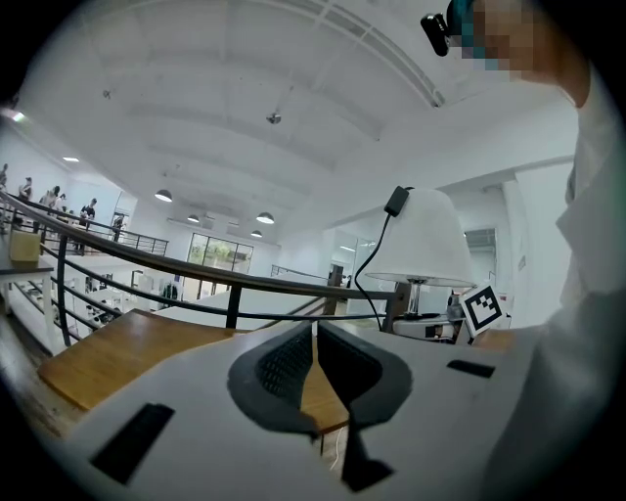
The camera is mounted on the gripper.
How much distance separates the camera from pixel (240, 293)?
Pixel (240, 293) sits about 2.5 feet away.
Quick check: how far is pixel (309, 180) from pixel (304, 171)?
They're about 1.2 feet apart.
depth from camera for pixel (252, 240)
I'd estimate 21.0 feet.
Give me the range from the camera to pixel (362, 150).
The depth is 8.0 feet.
which is nearer, pixel (430, 304) or pixel (309, 180)
Pixel (430, 304) is closest.
For this image, is pixel (304, 171) less than 30 feet away from the camera?
Yes.
Estimate the real-world distance between pixel (362, 150) and pixel (240, 293).
Best guess: 10.0 feet.
